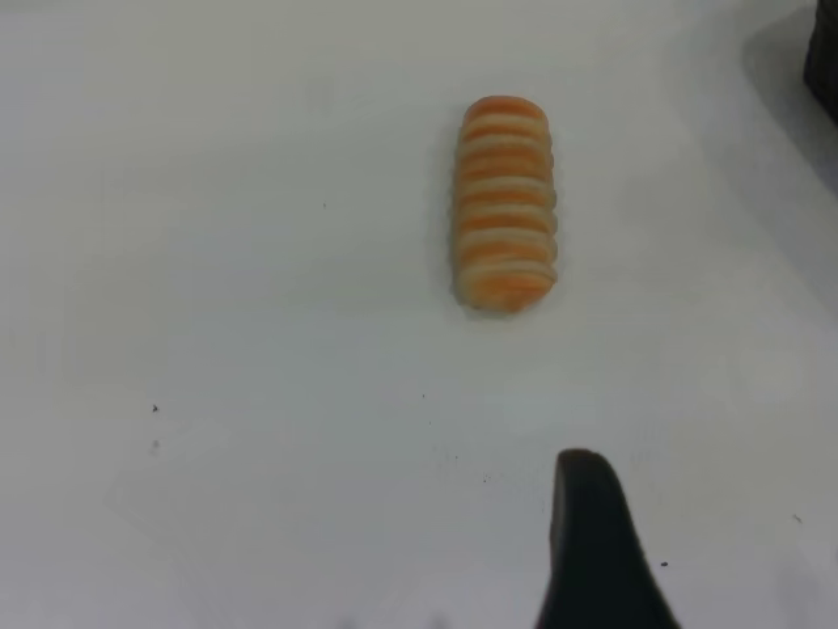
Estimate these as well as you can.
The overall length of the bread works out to 0.14 m.
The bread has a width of 0.06 m.
